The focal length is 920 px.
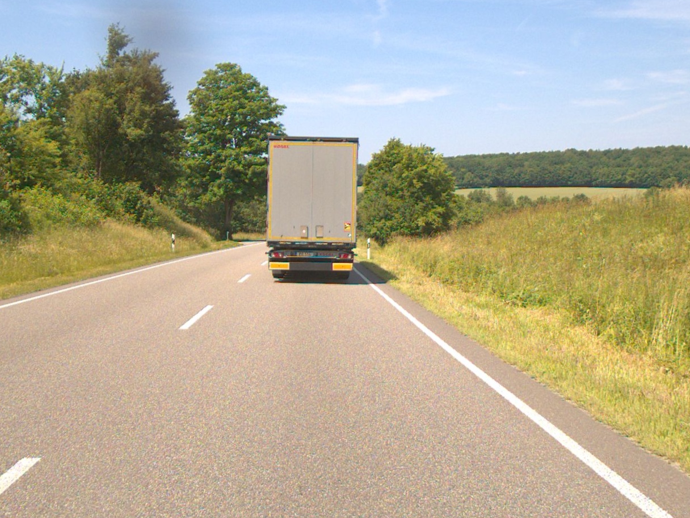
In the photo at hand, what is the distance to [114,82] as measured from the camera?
6761cm

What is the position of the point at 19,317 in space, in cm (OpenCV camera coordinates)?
(-544, 93, 1520)

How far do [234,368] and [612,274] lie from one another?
7198mm

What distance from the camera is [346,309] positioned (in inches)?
700

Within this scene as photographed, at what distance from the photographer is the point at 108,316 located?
15.5m

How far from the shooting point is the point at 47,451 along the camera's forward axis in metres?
6.18

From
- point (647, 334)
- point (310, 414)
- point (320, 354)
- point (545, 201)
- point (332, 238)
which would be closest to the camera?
point (310, 414)

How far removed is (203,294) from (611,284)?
32.4 ft

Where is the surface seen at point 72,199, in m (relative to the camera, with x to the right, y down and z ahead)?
(-15.32, -3.19, 50.99)

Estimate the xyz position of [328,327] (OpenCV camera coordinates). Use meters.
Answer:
(-0.25, 1.03, 14.51)

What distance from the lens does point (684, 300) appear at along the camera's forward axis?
37.7ft

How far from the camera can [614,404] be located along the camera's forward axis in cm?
802

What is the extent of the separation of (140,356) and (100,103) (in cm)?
5538

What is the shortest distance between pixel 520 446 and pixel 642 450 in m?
0.85

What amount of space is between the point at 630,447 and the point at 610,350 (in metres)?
5.93

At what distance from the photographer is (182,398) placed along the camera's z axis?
8218 millimetres

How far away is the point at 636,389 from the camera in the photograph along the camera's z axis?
354 inches

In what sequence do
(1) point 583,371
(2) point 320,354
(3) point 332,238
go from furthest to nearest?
1. (3) point 332,238
2. (2) point 320,354
3. (1) point 583,371

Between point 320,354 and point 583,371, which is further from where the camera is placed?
point 320,354

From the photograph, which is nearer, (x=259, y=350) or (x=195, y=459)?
(x=195, y=459)

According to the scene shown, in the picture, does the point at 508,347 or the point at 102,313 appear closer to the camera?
the point at 508,347

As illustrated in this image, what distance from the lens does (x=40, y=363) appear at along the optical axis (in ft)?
33.8

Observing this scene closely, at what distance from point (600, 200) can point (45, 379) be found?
86.5 ft
